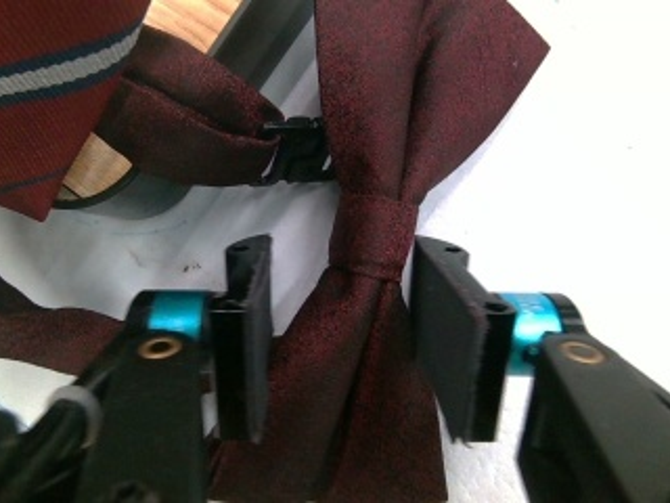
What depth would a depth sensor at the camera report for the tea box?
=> I can't answer that: there isn't a tea box in the photo.
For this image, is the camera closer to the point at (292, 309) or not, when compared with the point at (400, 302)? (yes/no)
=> no
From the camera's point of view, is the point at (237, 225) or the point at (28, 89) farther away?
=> the point at (237, 225)
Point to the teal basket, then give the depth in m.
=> This photo doesn't show any teal basket.
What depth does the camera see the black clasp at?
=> 0.10 m
